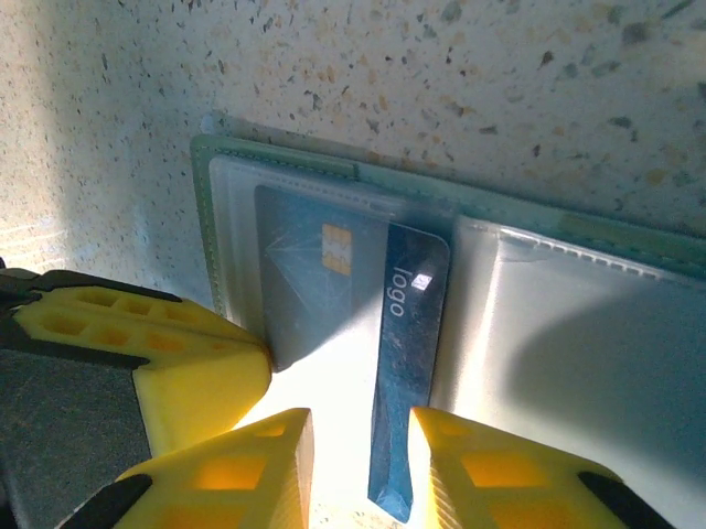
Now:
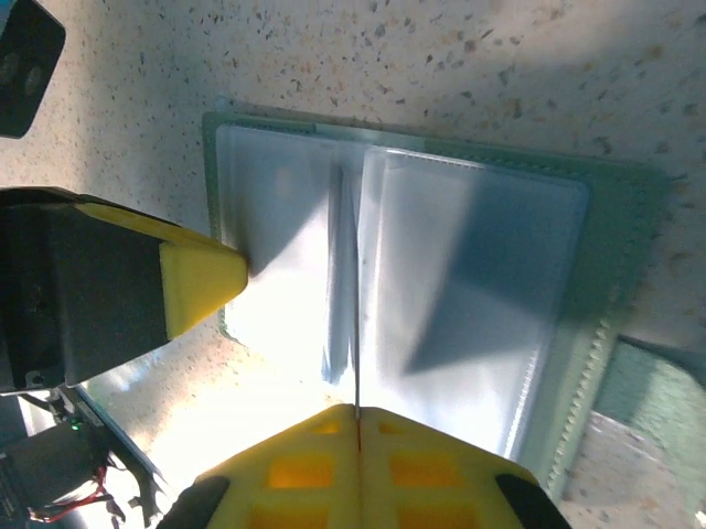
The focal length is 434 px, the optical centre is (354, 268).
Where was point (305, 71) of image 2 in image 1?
[324, 78]
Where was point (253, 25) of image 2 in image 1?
[243, 12]
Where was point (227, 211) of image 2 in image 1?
[226, 269]
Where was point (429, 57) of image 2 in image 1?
[547, 56]
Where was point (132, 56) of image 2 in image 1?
[94, 59]
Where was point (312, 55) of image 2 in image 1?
[336, 55]
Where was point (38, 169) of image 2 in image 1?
[15, 189]
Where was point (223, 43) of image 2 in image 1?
[203, 39]
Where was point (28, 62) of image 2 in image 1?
out of view
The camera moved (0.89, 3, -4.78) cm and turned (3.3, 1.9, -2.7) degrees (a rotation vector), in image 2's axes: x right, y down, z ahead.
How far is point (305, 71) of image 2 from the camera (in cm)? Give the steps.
Match in image 1: (324, 78)
Lens distortion: small
Without the rotation = (324, 78) rotated by (-3.3, -1.9, 2.7) degrees = (319, 105)
Disparity in y = 105 − 71 = 34 px
Pixels from centre = 105 − 268 = -163 px
Depth = (focal length × move down − pixels from centre × move ahead) ÷ disparity = (434 × 3 − (-163) × (-4.78)) ÷ 34 = (1302 − 779.14) ÷ 34 = 522.86 ÷ 34 = 15.4 cm
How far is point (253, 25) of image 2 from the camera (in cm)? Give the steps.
Match in image 1: (243, 12)
Lens distortion: small
Without the rotation = (243, 12) rotated by (-3.3, -1.9, 2.7) degrees = (243, 38)
Disparity in y = 38 − 25 = 13 px
Pixels from centre = 38 − 268 = -230 px
Depth = (focal length × move down − pixels from centre × move ahead) ÷ disparity = (434 × 3 − (-230) × (-4.78)) ÷ 13 = (1302 − 1099.4) ÷ 13 = 202.6 ÷ 13 = 15.6 cm
